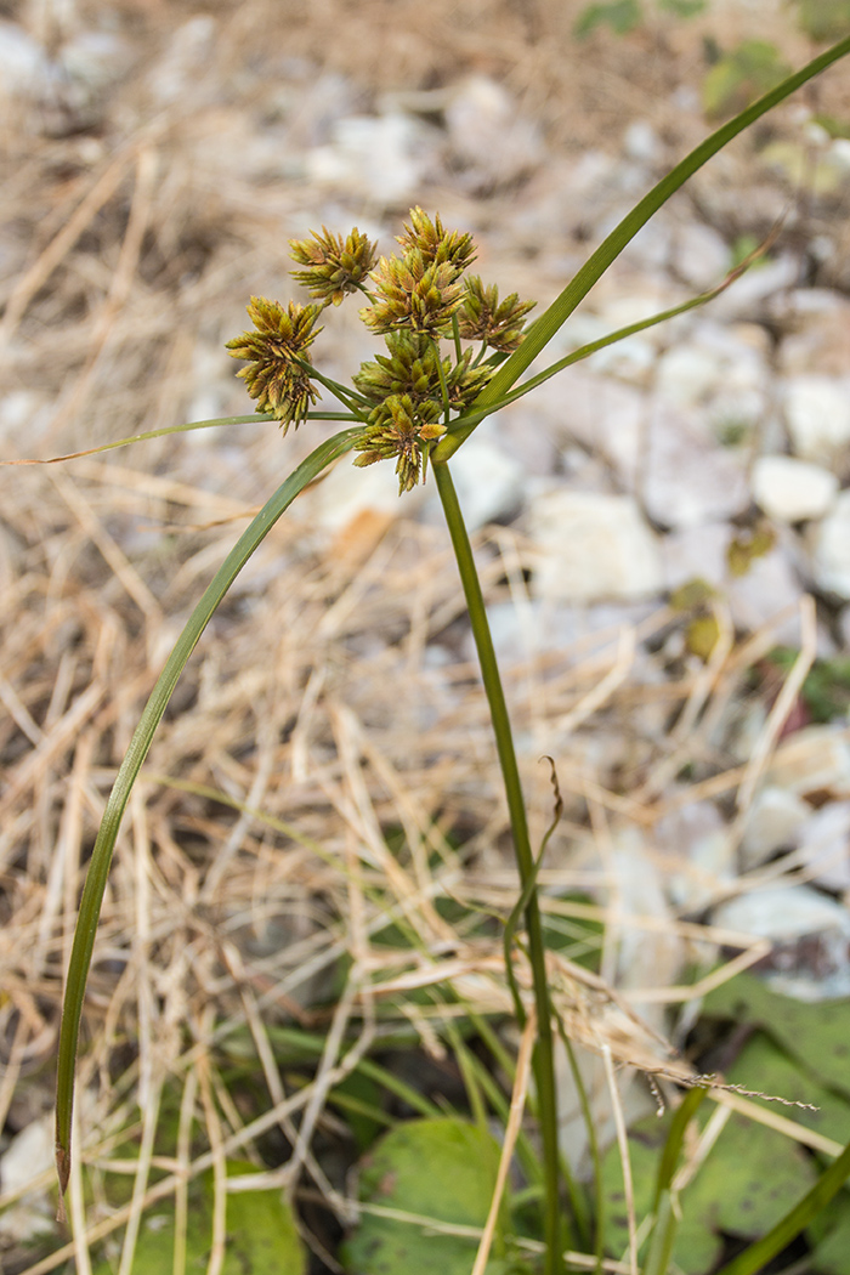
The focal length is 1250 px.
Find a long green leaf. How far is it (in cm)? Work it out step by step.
Pixel: (132, 772)
Endpoints: (62, 1194), (336, 435)
Apparent size = √((336 - 62)² + (1194 - 435)²) = 807 px
Actual size ≈ 15.1 cm
Distance = focal length × actual size / apparent size = 1250 × 15.1 / 807 = 23.4 cm
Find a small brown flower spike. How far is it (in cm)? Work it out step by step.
Pixel: (278, 358)
Endpoints: (275, 301), (284, 432)
Apparent size = √((284 - 275)² + (432 - 301)²) = 131 px
Actual size ≈ 2.6 cm
Distance = focal length × actual size / apparent size = 1250 × 2.6 / 131 = 24.8 cm
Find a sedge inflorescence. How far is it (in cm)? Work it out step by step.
Pixel: (408, 330)
Endpoints: (239, 372), (533, 305)
Apparent size = √((533 - 239)² + (372 - 305)²) = 302 px
Actual size ≈ 6.1 cm
Distance = focal length × actual size / apparent size = 1250 × 6.1 / 302 = 25.2 cm
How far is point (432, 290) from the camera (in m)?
0.248
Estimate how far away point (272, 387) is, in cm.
25.0
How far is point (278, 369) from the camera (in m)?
0.251
